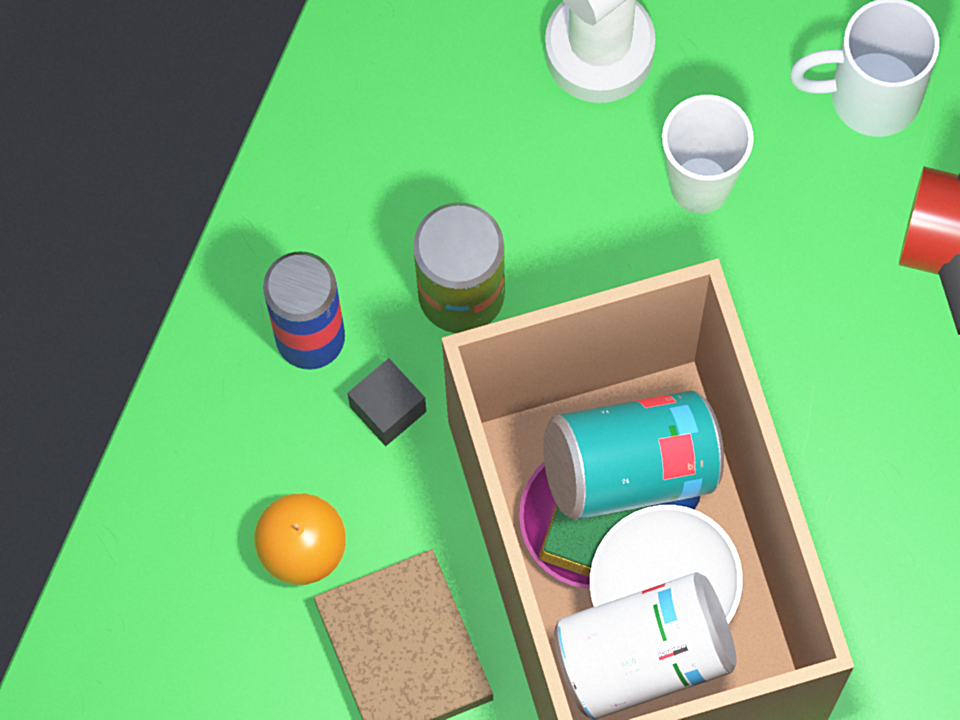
The box located at (404, 643) — depth in feet? Roughly is fine. Answer in JSON.
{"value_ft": 8}

I'd like to know the distance between the box located at (404, 643) and the spot at pixel (84, 365). Use feet. Roughly is fine. Answer in JSON.
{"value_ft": 3}

If I'm looking through this camera, how far away is the can located at (633, 454) in feet? Roughly is fine. Answer in JSON.
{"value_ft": 8}

Check which of the spot at pixel (200, 49) and the spot at pixel (235, 641) is farther from the camera. Answer in JSON.
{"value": "spot at pixel (200, 49)"}

How far from the block located at (387, 402) is the cup located at (705, 151) in feet? Roughly is fine. Answer in JSON.
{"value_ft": 1}

Report the depth value at the block located at (387, 402). Use feet. Roughly is fine. Answer in JSON.
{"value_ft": 8}

